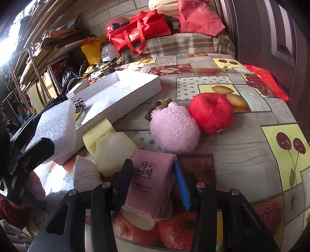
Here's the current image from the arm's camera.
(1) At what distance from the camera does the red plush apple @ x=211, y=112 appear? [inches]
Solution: Maybe 5.3 inches.
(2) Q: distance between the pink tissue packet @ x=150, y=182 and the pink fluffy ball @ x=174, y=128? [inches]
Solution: 2.6 inches
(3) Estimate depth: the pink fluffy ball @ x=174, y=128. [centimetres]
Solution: Looks like 13.8 centimetres.
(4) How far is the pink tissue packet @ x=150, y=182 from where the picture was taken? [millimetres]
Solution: It's roughly 102 millimetres from the lens.
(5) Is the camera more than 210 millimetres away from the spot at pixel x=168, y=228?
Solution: no
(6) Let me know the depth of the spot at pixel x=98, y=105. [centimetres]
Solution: Depth: 26.7 centimetres.
